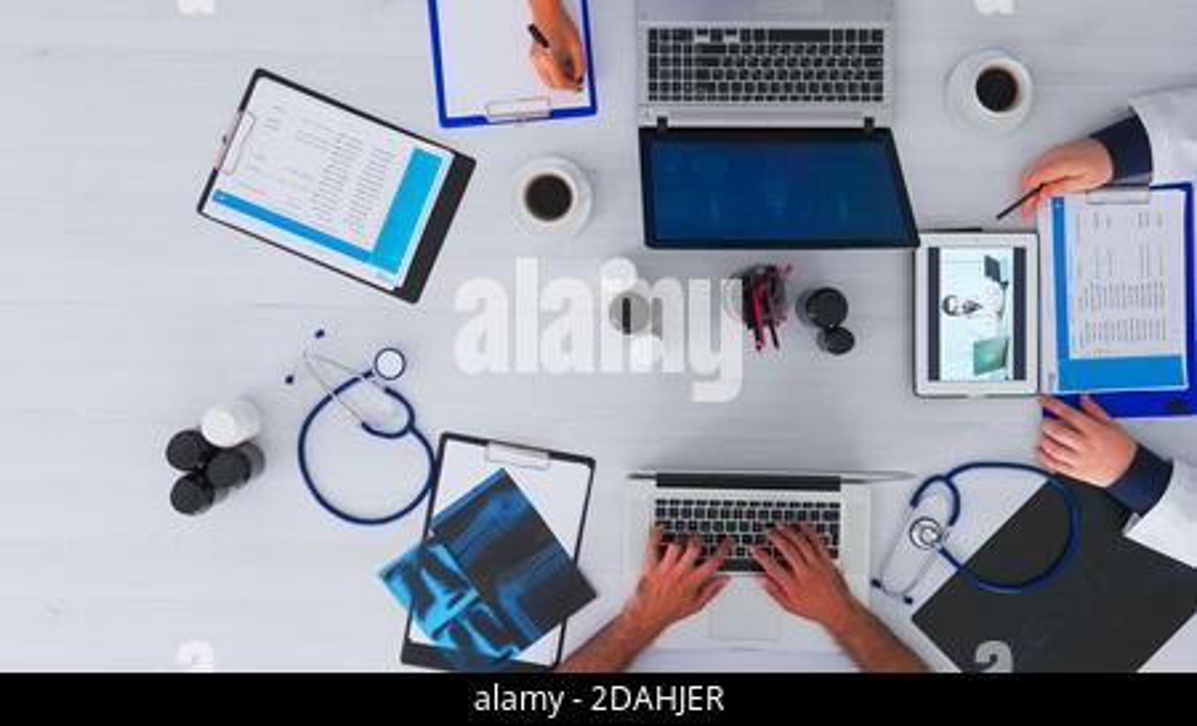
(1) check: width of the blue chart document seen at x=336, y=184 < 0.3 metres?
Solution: yes
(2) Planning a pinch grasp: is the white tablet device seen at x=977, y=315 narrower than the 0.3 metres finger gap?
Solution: yes
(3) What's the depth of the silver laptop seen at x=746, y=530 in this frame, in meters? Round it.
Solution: Around 1.7 metres.
